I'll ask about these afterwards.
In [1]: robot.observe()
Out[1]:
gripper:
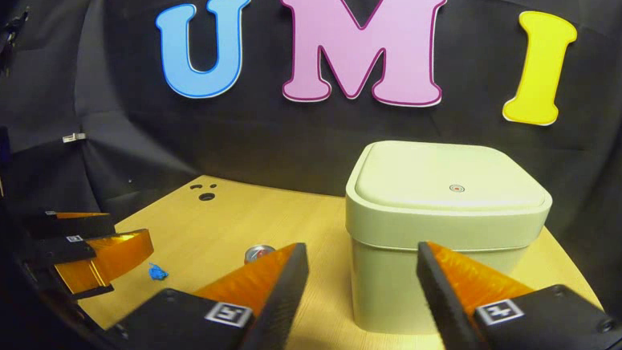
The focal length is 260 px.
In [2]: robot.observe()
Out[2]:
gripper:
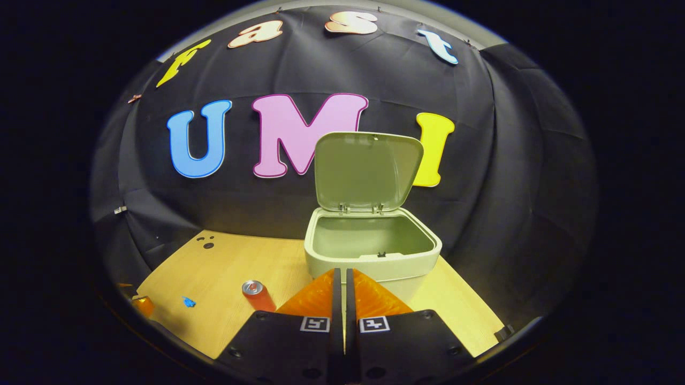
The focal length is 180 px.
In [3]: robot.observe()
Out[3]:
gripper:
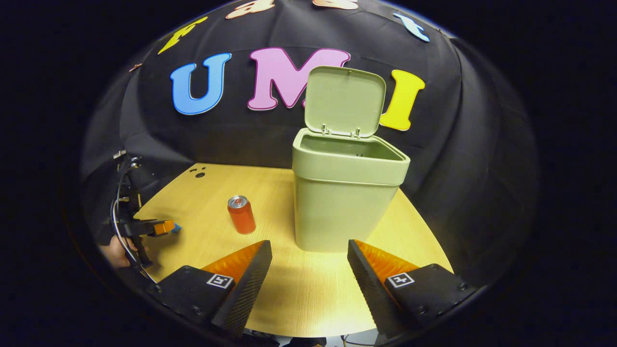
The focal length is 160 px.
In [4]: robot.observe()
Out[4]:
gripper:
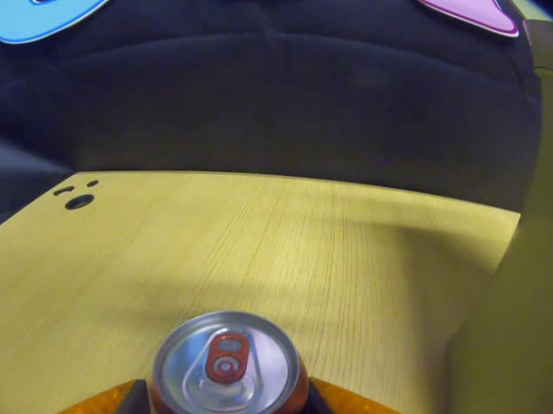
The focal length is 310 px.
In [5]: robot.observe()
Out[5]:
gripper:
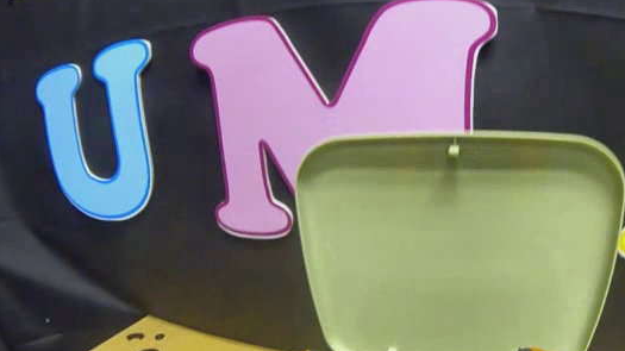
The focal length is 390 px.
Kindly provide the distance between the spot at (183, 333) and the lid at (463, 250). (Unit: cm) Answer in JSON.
{"result_cm": 77.2}
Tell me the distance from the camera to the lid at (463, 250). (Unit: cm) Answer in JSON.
{"result_cm": 20.2}
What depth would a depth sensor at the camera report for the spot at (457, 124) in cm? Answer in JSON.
{"result_cm": 35.2}
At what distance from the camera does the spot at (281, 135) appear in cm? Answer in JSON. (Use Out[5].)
{"result_cm": 43.1}
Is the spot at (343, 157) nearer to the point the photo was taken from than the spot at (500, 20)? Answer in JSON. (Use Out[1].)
{"result": false}
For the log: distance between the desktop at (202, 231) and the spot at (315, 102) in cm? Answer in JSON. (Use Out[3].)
{"result_cm": 52.1}
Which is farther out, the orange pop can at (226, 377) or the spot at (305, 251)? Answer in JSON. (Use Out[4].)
{"result": "spot at (305, 251)"}
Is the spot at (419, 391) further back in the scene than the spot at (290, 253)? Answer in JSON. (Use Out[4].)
{"result": false}
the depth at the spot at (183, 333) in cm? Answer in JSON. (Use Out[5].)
{"result_cm": 76.9}
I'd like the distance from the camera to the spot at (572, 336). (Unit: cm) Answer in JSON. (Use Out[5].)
{"result_cm": 18.3}
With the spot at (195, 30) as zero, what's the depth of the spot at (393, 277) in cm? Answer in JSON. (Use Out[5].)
{"result_cm": -21.2}
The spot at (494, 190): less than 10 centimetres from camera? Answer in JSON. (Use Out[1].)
{"result": false}
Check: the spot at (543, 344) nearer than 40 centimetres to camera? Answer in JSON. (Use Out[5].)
{"result": true}
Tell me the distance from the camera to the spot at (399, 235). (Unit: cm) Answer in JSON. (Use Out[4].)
{"result_cm": 36.2}
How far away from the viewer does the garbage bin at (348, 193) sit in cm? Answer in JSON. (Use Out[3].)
{"result_cm": 24.7}
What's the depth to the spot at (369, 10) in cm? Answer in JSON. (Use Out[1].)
{"result_cm": 40.1}
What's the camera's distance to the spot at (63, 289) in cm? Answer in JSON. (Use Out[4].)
{"result_cm": 26.0}
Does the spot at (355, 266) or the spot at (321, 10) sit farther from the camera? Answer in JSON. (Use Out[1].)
{"result": "spot at (321, 10)"}
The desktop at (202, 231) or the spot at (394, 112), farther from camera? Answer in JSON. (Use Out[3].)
{"result": "spot at (394, 112)"}
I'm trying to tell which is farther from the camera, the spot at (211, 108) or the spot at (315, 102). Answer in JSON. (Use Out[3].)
{"result": "spot at (211, 108)"}
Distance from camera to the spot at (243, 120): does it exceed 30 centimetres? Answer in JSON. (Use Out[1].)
{"result": true}
